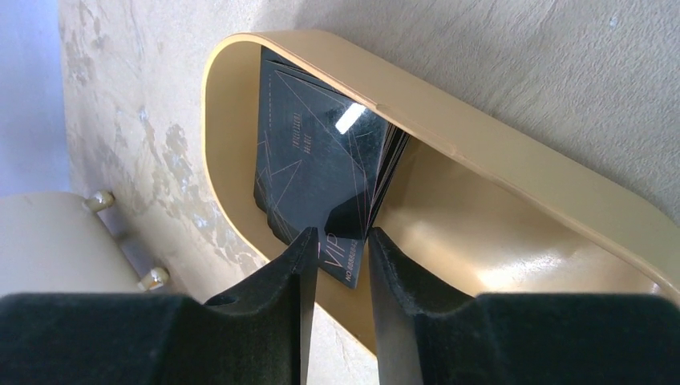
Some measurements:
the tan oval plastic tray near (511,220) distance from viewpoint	13.0 cm.
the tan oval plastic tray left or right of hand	Right.
